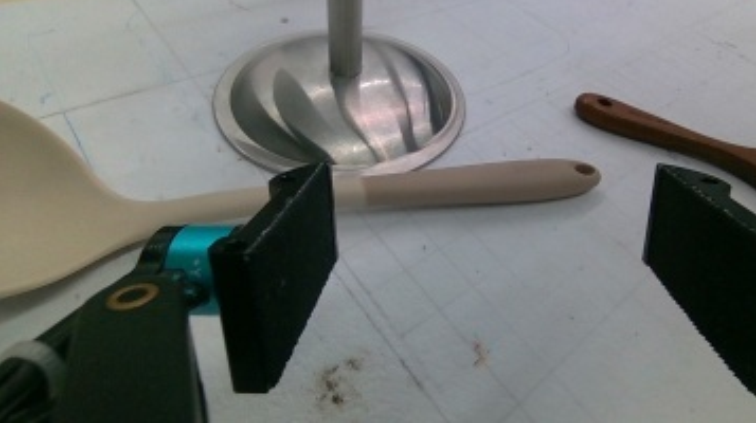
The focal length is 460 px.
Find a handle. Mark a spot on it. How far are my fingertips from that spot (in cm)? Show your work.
Where the fingertips would meet: at (486, 199), depth ≈ 11.4 cm
Handle: at (547, 178), depth ≈ 24.1 cm
Forward = object depth - fingertip depth = 24.1 - 11.4 = 12.7 cm
Right of the fingertips ≈ 4.3 cm
Down from the fingertips ≈ -0.2 cm
Total distance = sqrt(forward^2 + right^2 + down^2) = sqrt(12.7^2 + 4.3^2 + (-0.2)^2) = 13.4 cm
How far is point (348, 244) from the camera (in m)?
0.212
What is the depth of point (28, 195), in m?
0.190
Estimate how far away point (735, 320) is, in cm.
7.9
